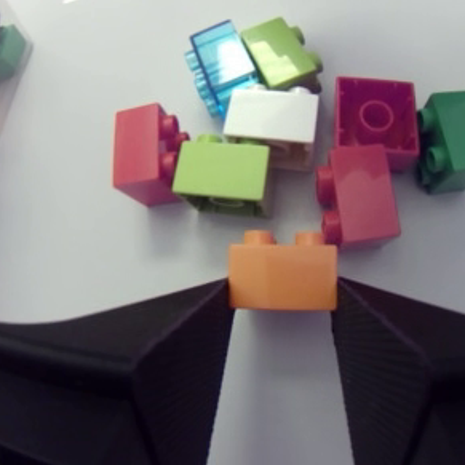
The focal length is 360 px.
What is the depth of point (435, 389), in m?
0.036
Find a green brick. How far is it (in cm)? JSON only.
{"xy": [219, 182], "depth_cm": 11.9}
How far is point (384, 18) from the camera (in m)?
0.172
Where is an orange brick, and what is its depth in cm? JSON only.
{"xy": [283, 275], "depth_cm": 10.4}
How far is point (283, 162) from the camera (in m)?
0.138
